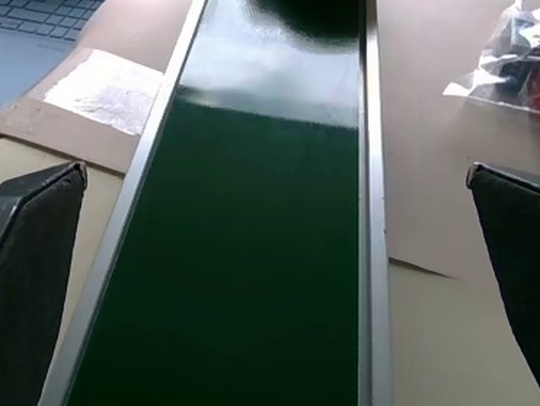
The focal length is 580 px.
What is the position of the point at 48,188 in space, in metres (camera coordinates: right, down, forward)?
(-0.033, -0.002, 0.084)

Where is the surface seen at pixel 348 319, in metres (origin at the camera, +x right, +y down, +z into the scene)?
(0.023, 0.035, 0.178)

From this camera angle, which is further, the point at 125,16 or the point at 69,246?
the point at 125,16

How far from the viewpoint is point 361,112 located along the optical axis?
24.3 centimetres

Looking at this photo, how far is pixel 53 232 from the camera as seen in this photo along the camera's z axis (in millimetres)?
84

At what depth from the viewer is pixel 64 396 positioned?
14.9 centimetres

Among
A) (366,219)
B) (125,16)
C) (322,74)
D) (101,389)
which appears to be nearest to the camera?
(101,389)

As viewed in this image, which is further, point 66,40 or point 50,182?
point 66,40

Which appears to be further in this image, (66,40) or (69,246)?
(66,40)

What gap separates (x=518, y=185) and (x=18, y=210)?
0.240 ft

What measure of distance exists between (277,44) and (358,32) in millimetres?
44

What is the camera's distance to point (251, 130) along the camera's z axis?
8.99 inches

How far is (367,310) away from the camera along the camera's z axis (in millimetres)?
180

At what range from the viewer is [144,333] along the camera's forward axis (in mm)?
165

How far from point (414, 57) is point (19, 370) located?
14.55 inches

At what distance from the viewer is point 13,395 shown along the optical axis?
0.069m

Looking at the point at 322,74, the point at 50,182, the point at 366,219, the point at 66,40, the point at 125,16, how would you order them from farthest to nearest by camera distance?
the point at 66,40 > the point at 125,16 > the point at 322,74 > the point at 366,219 > the point at 50,182

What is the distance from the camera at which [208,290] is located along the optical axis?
0.178m

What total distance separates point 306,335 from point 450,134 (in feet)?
0.710

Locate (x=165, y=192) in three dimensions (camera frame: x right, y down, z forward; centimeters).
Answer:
(-3.7, -0.4, 20.1)

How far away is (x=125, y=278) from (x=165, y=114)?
79 mm

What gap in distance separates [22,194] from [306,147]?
157 millimetres

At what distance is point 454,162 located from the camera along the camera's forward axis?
13.05 inches
